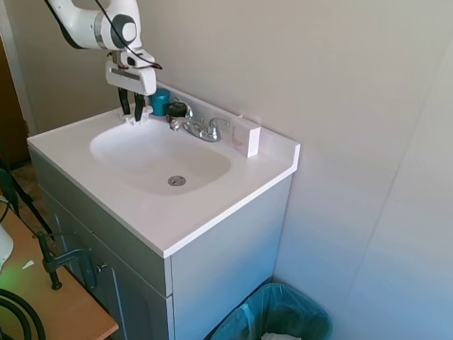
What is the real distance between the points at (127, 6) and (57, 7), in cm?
18.4
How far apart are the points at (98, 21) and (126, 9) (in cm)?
9.6
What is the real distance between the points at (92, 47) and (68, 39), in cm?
6.1
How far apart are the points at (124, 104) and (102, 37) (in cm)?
26.5
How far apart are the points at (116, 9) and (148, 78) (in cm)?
18.9
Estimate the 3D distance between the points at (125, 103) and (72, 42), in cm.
25.0
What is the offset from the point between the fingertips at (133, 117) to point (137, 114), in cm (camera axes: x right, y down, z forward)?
2.0, -0.2, -3.9
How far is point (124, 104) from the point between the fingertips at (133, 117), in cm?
4.6
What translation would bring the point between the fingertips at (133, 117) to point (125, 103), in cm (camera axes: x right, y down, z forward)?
-2.3, -4.4, -0.5
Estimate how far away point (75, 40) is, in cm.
96.0
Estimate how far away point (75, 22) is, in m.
0.937
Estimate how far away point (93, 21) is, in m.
0.928
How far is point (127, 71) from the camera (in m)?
1.084
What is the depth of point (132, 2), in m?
0.992
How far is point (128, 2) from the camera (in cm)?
98.2
